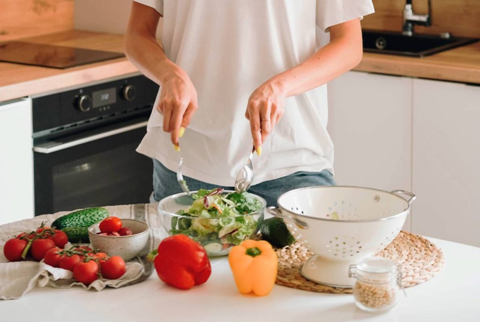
Input: What depth does the camera see the woven rattan placemat seen at column 398, row 250 at? (in meters) No need to be exact. Number only.
Output: 2.4
Input: What depth does the camera see the cucumber seen at column 81, row 218 at? (in meters) No need to be exact. Number only.
Output: 2.5
Input: What depth does the camera see the red bell pepper seen at column 182, row 262 at? (in meters) No need to be exact. Number only.
Output: 2.2
Input: What depth does the camera see the small white ceramic bowl seen at column 121, row 241 at? (in meters) No need to be exact. Number only.
Output: 2.3
Input: What depth does the camera see the surface at column 294, row 54 at? (in meters) No need to be exact. Number only.
Output: 2.7
Input: What depth does the camera see the glass salad bowl seen at column 213, row 218 at? (in meters) No need to be exact. Number only.
Output: 2.3
